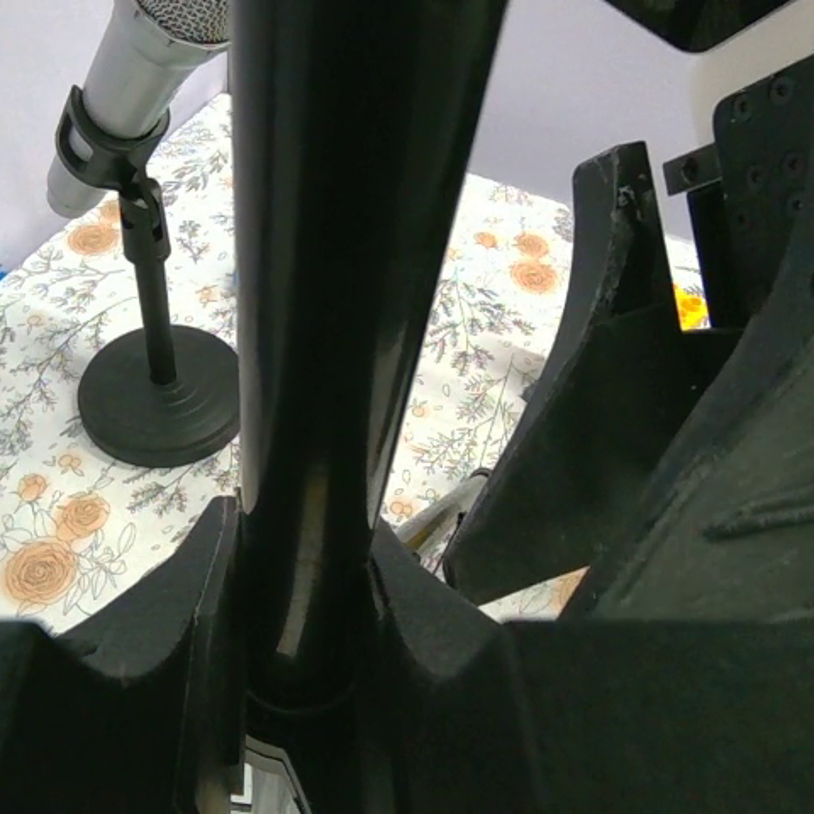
Operator: If this image were split down the middle into two tiles, which tile would hold the silver microphone located at 133,85, left or right?
1: left
2: right
Robot: 1
Operator: To blur out the part of the round-based holder located at 158,416 for privacy, which half of the image should I blur, right or left?
1: left
2: right
Robot: 1
